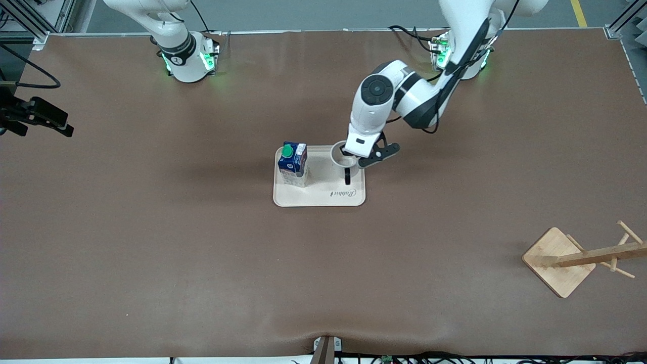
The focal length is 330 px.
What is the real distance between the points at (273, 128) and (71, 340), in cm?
89.0
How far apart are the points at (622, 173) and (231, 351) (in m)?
1.38
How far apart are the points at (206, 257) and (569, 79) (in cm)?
146.3
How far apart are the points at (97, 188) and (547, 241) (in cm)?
147.7
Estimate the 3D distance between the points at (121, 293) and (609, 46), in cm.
198.2
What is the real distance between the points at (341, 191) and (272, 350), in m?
0.52
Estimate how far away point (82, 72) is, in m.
1.31
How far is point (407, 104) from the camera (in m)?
0.74
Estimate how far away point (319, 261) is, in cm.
104.1
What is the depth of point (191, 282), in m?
1.02
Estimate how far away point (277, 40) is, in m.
1.34
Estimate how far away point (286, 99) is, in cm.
124.9
